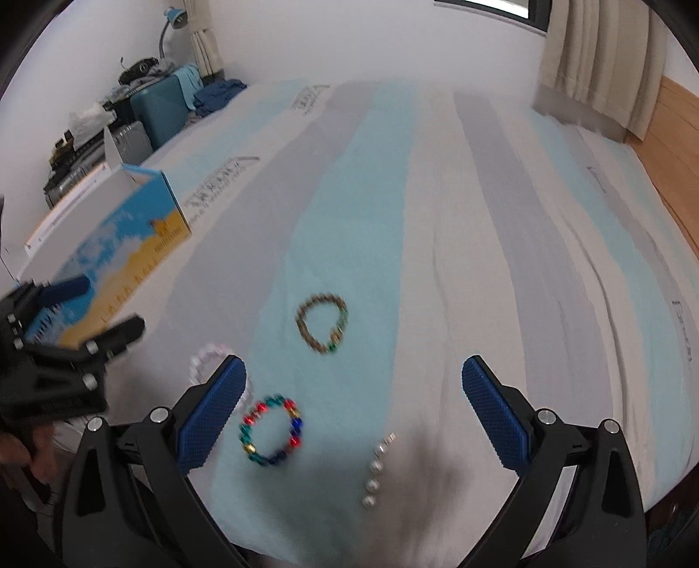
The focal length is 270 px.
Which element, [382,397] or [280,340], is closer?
[382,397]

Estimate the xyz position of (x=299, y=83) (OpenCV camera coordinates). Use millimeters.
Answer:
(-241, -845, 880)

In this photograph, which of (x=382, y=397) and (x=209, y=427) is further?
(x=382, y=397)

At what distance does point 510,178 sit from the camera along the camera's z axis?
1.590 ft

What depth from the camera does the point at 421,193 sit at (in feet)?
1.409

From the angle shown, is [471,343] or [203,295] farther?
[203,295]

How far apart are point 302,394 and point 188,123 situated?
1198 millimetres

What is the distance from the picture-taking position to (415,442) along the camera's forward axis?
0.661 feet

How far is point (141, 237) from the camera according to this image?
0.282 metres

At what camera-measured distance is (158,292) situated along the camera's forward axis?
0.968 feet

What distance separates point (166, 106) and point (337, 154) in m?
0.867

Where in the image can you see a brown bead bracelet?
(323, 323)

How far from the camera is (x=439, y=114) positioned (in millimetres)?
700

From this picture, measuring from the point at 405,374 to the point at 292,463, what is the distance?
133 mm

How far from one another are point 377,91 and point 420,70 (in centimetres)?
25.2

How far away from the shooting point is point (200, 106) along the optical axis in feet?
2.738

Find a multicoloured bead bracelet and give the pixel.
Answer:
(271,431)

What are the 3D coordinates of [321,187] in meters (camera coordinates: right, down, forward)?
(-0.061, -0.166, 0.438)

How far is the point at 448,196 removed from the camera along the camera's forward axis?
42.5 centimetres
